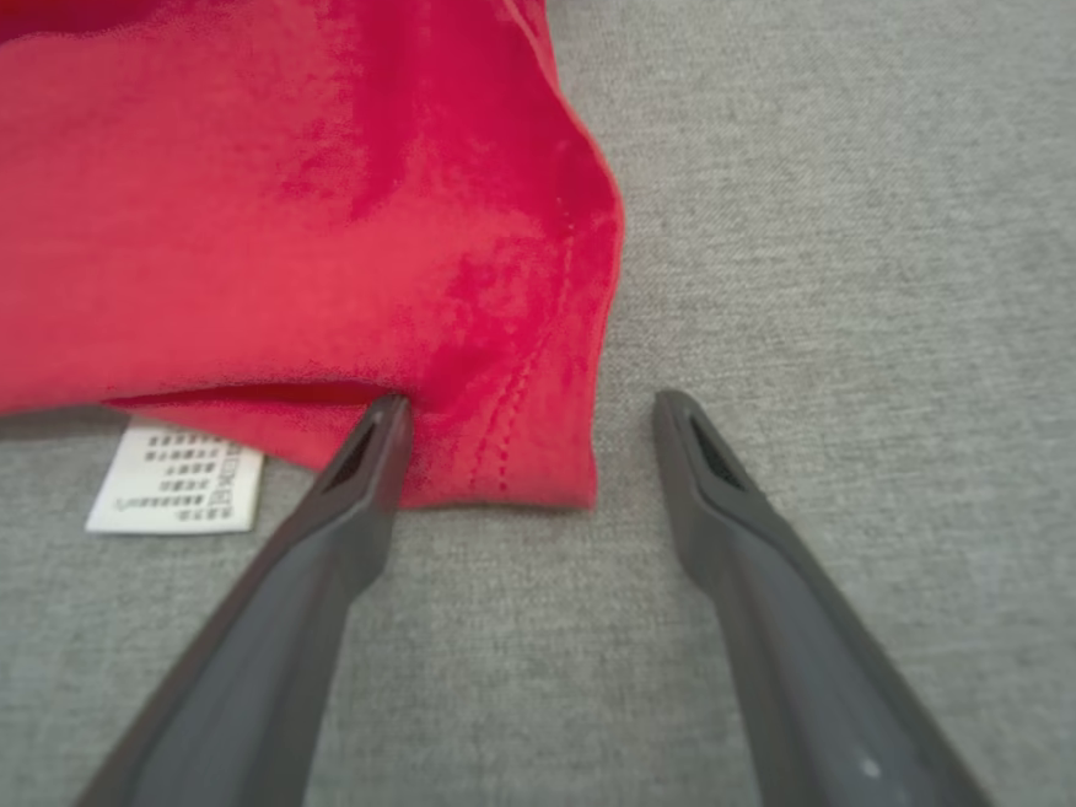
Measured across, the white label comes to 1.8 centimeters.
